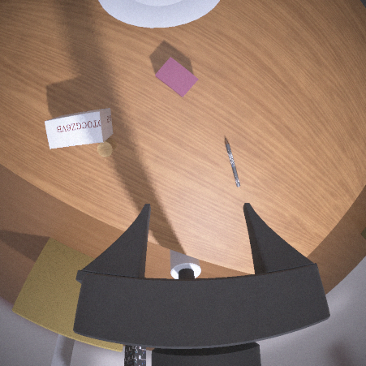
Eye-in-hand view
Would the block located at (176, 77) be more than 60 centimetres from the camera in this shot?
nope
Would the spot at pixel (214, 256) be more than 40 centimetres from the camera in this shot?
yep
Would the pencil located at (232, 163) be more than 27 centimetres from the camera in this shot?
yep
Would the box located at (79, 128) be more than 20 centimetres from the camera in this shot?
yep
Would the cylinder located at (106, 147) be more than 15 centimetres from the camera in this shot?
yep
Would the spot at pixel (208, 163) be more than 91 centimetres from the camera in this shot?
nope
